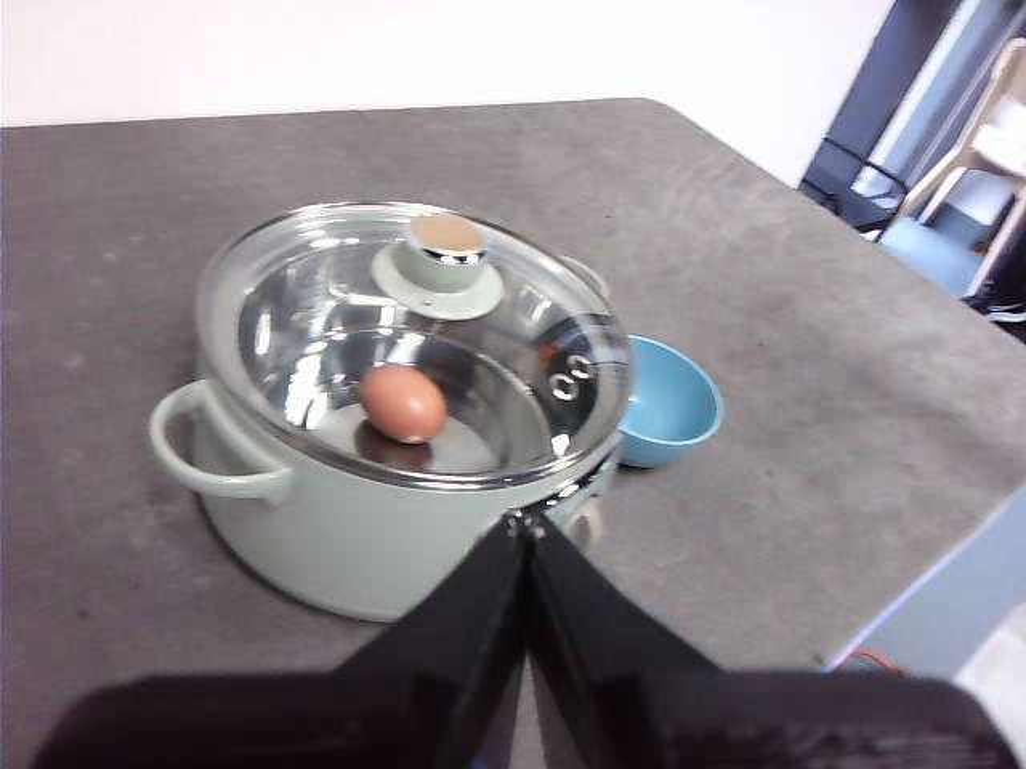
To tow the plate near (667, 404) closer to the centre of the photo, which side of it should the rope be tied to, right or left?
left
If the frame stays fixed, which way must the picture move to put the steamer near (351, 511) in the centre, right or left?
right
